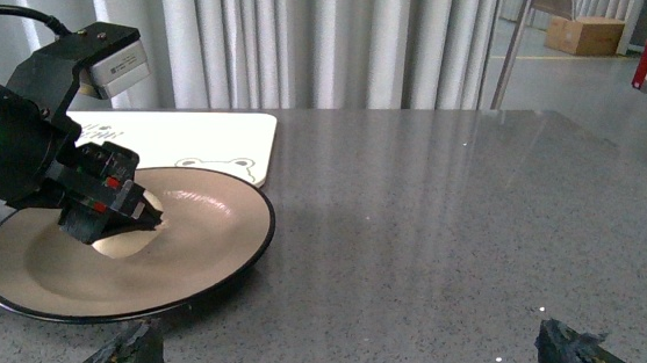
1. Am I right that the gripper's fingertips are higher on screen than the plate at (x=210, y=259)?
No.
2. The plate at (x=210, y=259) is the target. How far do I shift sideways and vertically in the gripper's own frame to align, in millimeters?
83 mm to the left, 139 mm down.
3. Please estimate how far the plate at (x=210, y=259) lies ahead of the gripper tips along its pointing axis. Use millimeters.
236 mm.
